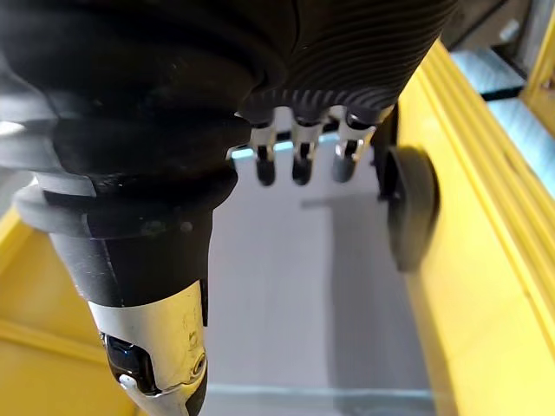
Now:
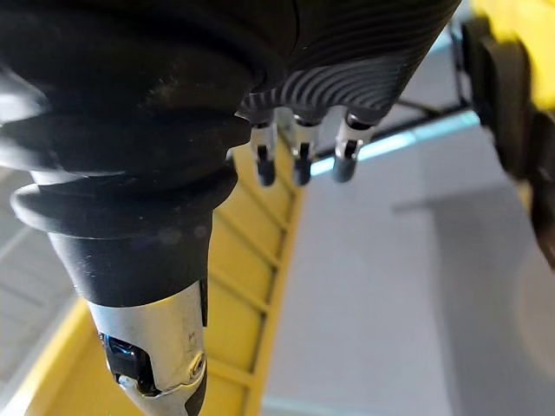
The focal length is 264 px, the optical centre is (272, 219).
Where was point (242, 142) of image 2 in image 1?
on the gripper
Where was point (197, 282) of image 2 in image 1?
on the gripper
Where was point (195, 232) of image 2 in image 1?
on the gripper
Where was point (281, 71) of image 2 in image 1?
on the gripper
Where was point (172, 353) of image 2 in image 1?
on the gripper
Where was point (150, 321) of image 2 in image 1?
on the gripper
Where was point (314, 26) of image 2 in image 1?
on the gripper
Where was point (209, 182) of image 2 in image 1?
on the gripper
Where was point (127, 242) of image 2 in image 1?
on the gripper
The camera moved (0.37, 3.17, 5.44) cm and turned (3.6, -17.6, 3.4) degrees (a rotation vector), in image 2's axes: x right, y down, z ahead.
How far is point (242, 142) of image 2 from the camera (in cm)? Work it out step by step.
Same point in image 1: it moves with the camera, so can't triangulate
Depth: about 6.8 cm
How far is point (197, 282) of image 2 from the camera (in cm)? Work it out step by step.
Same point in image 1: it moves with the camera, so can't triangulate
Depth: about 7.4 cm
